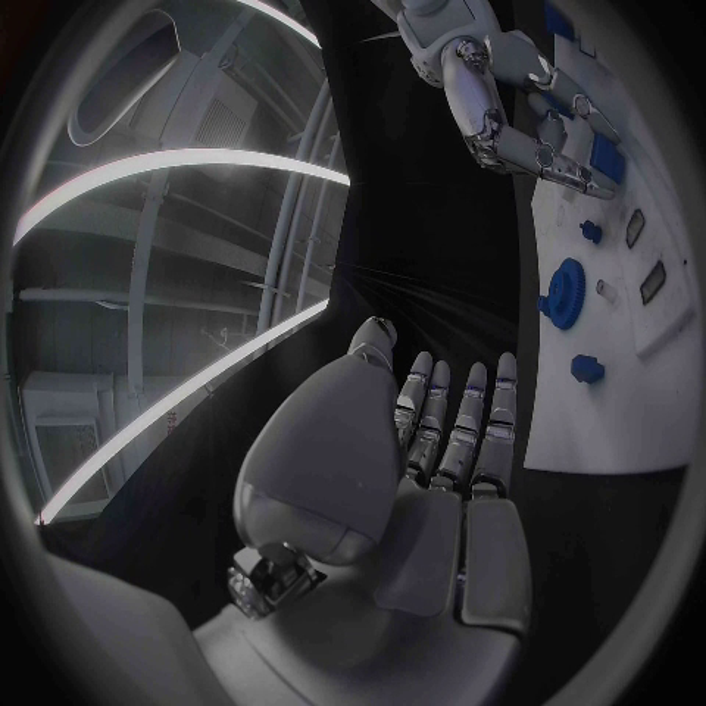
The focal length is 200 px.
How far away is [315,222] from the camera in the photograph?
2.839 metres

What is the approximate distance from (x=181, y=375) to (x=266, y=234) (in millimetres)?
1740

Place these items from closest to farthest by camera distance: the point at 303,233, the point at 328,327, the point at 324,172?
the point at 328,327 < the point at 324,172 < the point at 303,233

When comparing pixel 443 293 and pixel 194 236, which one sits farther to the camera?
pixel 194 236

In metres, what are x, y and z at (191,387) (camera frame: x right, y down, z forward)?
(-1.167, 0.191, 1.138)

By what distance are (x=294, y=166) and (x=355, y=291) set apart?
110.9cm

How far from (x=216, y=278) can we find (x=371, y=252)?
5.831 feet

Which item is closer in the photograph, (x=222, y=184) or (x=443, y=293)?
(x=443, y=293)

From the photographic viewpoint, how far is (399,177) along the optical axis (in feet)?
3.797

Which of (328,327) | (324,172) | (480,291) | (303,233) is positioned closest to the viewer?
(480,291)

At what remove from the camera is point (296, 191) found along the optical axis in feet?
6.890

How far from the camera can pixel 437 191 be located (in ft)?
3.429

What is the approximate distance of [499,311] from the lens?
0.938 meters

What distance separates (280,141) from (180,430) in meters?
2.819

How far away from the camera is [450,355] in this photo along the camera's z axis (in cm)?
90.5

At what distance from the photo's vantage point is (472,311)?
3.294 ft

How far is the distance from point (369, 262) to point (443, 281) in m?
0.515

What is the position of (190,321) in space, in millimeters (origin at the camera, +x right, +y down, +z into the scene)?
(-1847, -289, 1777)

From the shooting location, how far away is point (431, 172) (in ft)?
3.374

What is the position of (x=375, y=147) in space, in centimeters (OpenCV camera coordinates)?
(12.5, -110.3, 107.8)

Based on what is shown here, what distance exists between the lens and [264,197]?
210.6 cm

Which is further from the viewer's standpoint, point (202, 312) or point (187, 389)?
point (202, 312)

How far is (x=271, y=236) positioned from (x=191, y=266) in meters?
1.072
